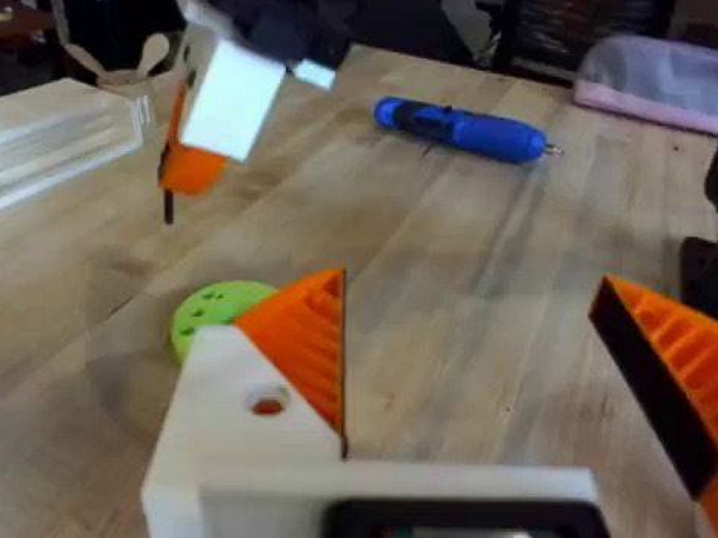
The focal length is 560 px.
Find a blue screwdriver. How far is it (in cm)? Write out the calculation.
Location: (503, 139)
Opposite edges: (375, 107), (560, 153)
Span in the image = sqrt((560 - 375)^2 + (153 - 107)^2) = 191 px
Physical span ≈ 23.9 cm
Depth = focal length * physical span / span in the image = 560 * 23.9 / 191 = 70.1 cm
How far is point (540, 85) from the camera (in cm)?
90.9
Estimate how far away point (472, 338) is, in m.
0.42
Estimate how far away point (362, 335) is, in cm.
41.4
